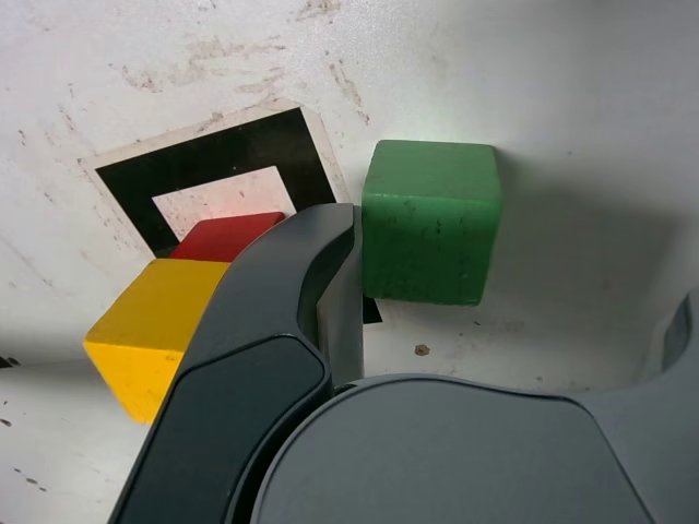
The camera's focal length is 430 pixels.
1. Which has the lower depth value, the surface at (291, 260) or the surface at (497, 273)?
The surface at (291, 260)
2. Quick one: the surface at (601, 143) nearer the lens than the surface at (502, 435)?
Nope
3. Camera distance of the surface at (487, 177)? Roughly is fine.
~127 mm
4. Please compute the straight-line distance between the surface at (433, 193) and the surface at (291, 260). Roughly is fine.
~49 mm
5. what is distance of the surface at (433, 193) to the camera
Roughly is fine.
~120 mm
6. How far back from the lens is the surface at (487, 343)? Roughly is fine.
~207 mm
